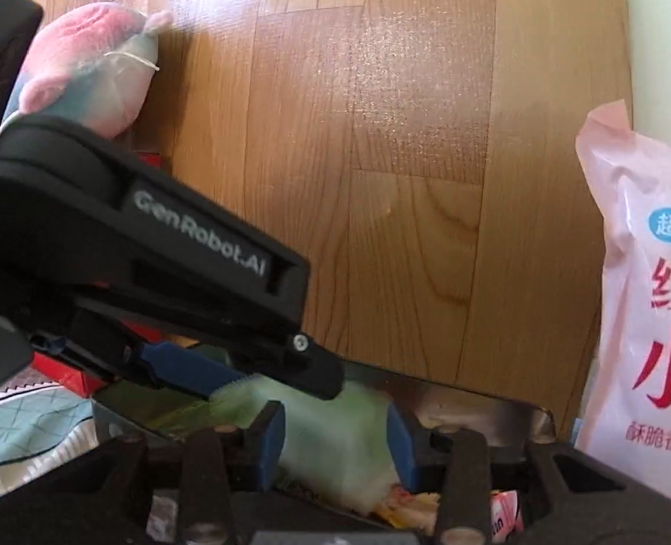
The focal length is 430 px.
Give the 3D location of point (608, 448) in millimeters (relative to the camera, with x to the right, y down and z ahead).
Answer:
(112, 69, 141)

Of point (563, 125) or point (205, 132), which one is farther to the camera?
point (205, 132)

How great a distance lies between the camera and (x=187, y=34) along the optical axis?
332mm

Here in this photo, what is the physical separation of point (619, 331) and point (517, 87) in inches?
6.19

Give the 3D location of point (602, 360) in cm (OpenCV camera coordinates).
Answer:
(11.5, 3.5, 15.9)

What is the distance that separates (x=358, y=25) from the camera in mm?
266

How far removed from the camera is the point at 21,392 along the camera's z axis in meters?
0.286

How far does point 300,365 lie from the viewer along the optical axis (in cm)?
13.5

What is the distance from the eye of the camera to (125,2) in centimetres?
35.7

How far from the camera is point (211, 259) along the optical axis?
8.9 cm

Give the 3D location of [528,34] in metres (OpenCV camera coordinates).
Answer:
(0.117, -0.149, 0.220)

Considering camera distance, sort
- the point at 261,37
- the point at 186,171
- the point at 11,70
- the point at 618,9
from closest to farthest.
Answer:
the point at 11,70, the point at 618,9, the point at 261,37, the point at 186,171

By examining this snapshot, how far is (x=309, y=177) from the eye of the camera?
0.306 m

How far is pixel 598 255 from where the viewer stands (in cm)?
23.3

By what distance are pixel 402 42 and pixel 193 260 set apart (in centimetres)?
23.7

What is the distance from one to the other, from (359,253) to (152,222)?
0.753ft

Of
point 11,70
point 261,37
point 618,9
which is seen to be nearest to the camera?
point 11,70

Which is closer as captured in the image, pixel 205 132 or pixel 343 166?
pixel 343 166

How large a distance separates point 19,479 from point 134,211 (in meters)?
0.239

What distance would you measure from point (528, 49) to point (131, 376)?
10.84 inches

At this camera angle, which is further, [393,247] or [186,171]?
[186,171]

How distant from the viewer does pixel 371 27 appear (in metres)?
0.263

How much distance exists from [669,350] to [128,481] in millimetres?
176
